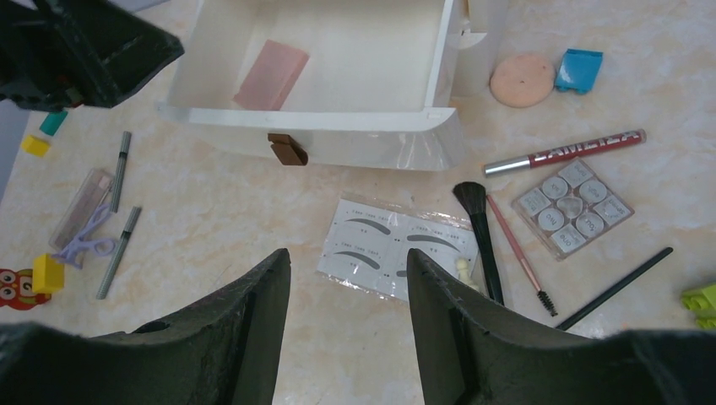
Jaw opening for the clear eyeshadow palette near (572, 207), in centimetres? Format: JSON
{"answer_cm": 6.9}
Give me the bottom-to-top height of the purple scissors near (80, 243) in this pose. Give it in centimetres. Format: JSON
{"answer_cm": 1.9}
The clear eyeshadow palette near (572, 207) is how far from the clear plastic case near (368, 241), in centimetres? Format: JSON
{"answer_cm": 18.7}
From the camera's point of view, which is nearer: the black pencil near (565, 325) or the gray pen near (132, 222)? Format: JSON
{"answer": "black pencil"}
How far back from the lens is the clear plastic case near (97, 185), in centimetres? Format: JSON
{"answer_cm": 54.8}
